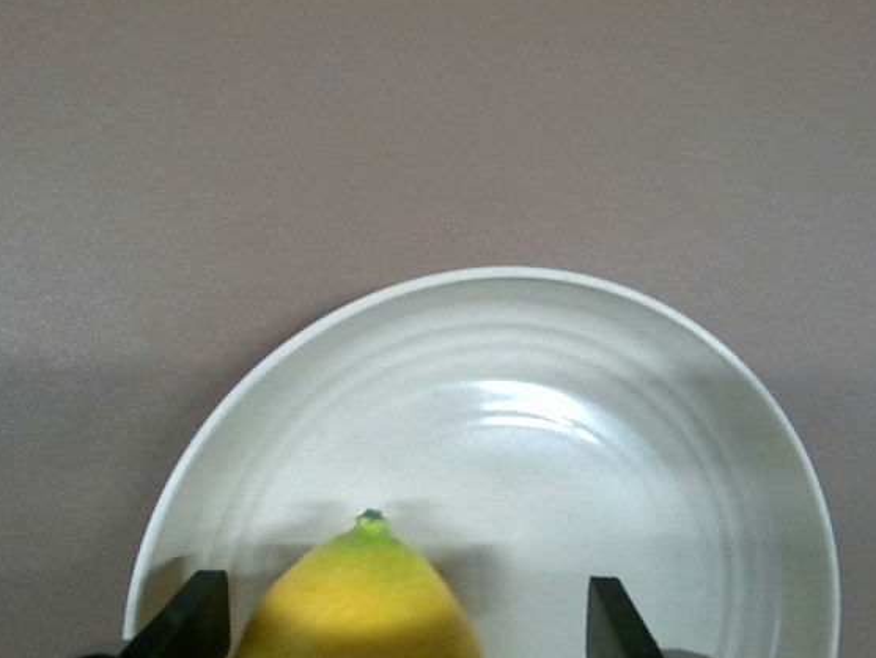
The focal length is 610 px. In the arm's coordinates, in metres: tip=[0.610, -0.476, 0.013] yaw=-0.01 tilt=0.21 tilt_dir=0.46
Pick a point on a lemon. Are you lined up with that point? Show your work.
Lemon: at (359, 646)
Where the gripper would land: (408, 605)
Offset right in the picture ~ -0.015 m
Offset up in the picture ~ 0.006 m (as if seen from straight overhead; perspective puts the point's pixel below the landing spot)
Picture right, in the arm's axes = (cos(yaw), sin(yaw)) = (cos(-0.01), sin(-0.01)) = (1.000, -0.010)
Picture up, in the arm's axes = (-sin(yaw), cos(yaw)) = (0.010, 1.000)
Move = offset right * picture right + offset up * picture up = -0.015 * (1.000, -0.010) + 0.006 * (0.010, 1.000) = (-0.015, 0.006) m
New position = tip + move = (0.610, -0.476) + (-0.015, 0.006) = (0.595, -0.470) m
Distance to move = sqrt((-0.015)**2 + 0.006**2) = 0.016 m
Lined up (within 0.02 m)? 0.016 < 0.02, so yes
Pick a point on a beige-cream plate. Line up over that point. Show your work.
Beige-cream plate: at (647, 463)
Where the gripper would land: (408, 605)
Offset right in the picture ~ 0.073 m
Offset up in the picture ~ 0.035 m
Picture right, in the arm's axes = (cos(yaw), sin(yaw)) = (cos(-0.01), sin(-0.01)) = (1.000, -0.010)
Picture up, in the arm's axes = (-sin(yaw), cos(yaw)) = (0.010, 1.000)
Move = offset right * picture right + offset up * picture up = 0.073 * (1.000, -0.010) + 0.035 * (0.010, 1.000) = (0.073, 0.034) m
New position = tip + move = (0.610, -0.476) + (0.073, 0.034) = (0.683, -0.442) m
Distance to move = sqrt(0.073**2 + 0.034**2) = 0.081 m
Lined up before the move (within 0.02 m)? 0.081 >= 0.02, so no
